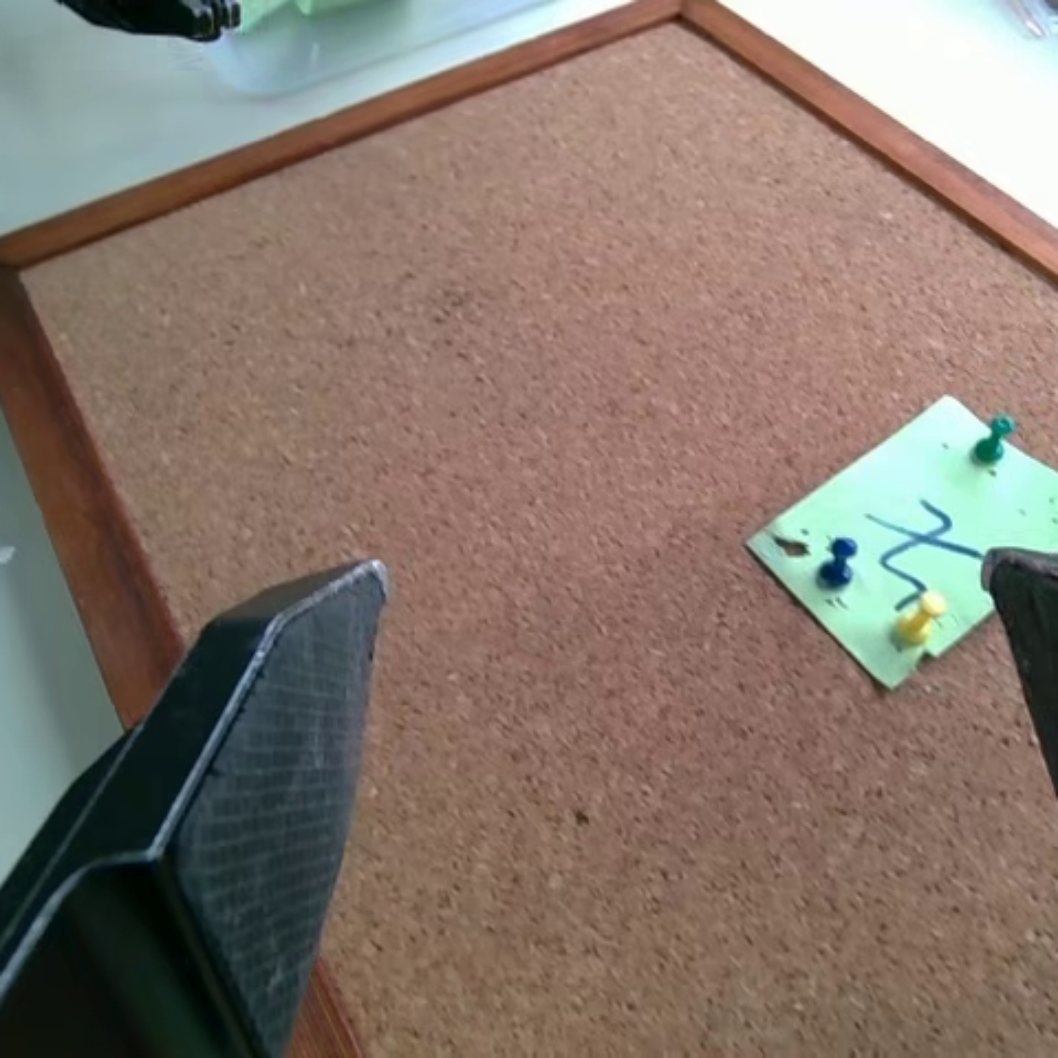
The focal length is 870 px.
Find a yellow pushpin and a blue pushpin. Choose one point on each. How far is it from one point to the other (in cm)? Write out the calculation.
Yellow pushpin: pixel (913, 629), depth ≈ 19.9 cm
Blue pushpin: pixel (834, 574), depth ≈ 20.6 cm
Difference in the image plane ≈ 2.1 cm
Depth difference = 20.6 − 19.9 = 0.7 cm
Total distance = √(difference in the image plane² + depth difference²) = √(2.1² + 0.7²) = 2.2 cm
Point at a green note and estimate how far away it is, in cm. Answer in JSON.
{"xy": [922, 508], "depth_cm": 21.8}
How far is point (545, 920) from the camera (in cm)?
16.8
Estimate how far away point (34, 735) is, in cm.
18.6
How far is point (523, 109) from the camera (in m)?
0.317
